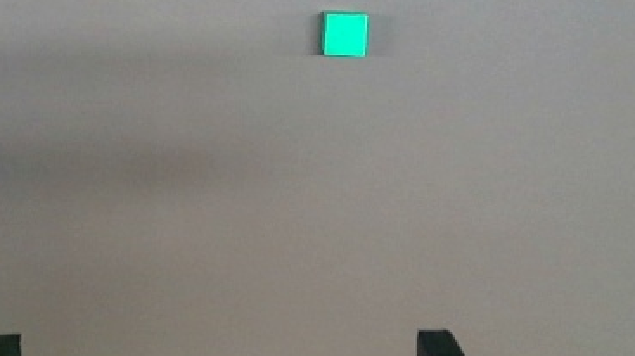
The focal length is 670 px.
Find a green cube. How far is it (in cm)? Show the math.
Position in the image: (343, 28)
Opposite edges: (322, 34), (367, 34)
Apparent size = 367 - 322 = 45 px
Actual size ≈ 3.8 cm
Distance from the camera = focal length · actual size / apparent size = 670 · 3.8 / 45 = 56.6 cm
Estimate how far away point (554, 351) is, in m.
0.668
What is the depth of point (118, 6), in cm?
60.1
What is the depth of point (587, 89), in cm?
60.9
